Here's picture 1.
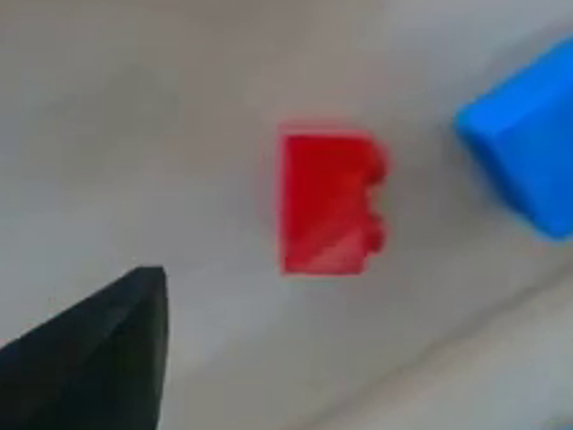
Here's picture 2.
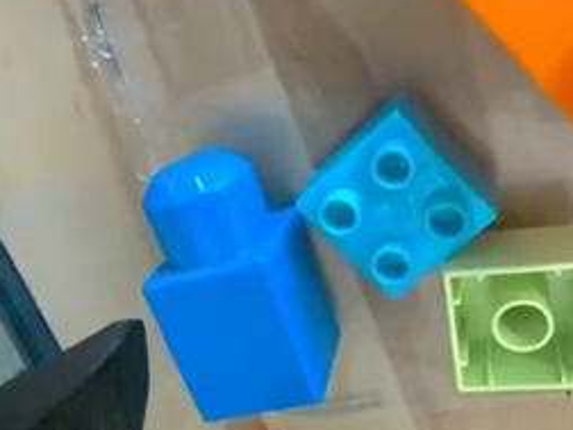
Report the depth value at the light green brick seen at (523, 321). 16.8 centimetres
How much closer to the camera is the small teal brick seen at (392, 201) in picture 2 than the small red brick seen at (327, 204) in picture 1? 2.7 centimetres
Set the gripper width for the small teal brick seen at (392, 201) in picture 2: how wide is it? 3.4 centimetres
